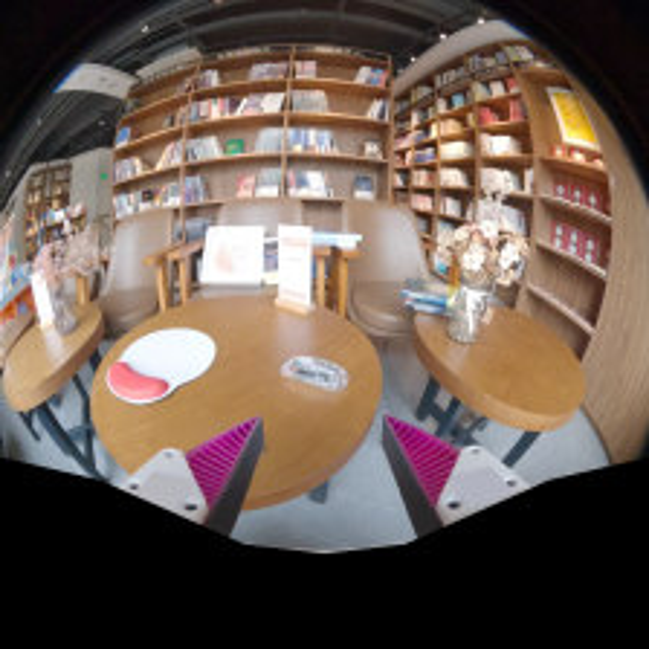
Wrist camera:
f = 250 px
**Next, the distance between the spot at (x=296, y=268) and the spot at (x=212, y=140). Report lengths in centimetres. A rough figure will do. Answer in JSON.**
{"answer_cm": 186}

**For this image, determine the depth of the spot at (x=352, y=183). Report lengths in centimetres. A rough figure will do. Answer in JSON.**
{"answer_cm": 211}

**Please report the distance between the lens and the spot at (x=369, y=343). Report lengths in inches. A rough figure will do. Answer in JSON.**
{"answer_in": 21}

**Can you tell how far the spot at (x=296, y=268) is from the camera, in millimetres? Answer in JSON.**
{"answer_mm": 631}

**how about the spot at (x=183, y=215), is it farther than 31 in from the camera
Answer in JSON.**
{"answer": true}

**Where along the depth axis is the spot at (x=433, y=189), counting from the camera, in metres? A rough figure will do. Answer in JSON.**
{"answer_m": 2.94}

